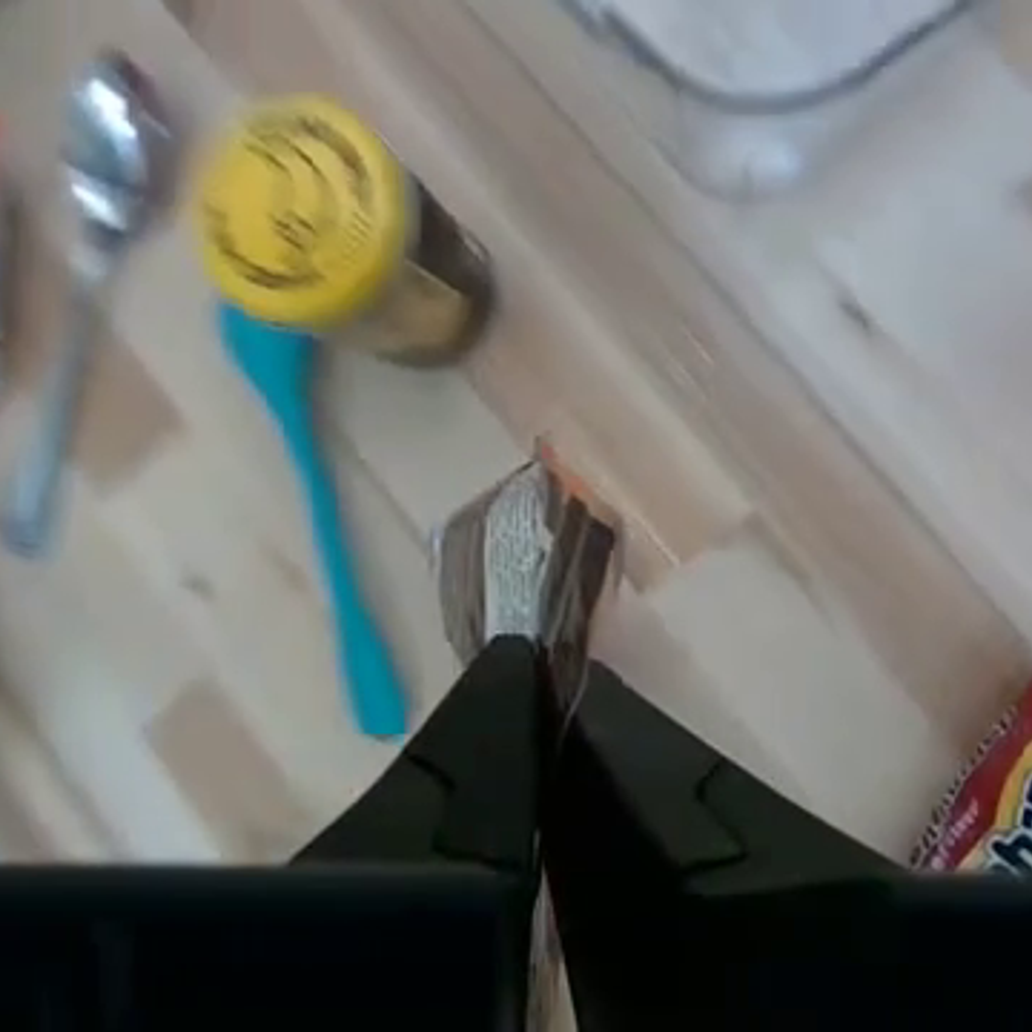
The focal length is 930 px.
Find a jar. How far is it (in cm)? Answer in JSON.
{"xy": [345, 259], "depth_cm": 20.3}
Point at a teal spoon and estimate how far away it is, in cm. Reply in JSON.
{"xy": [273, 354], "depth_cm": 30.9}
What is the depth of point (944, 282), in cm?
26.9
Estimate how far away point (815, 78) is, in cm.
27.5
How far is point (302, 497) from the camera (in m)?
0.32
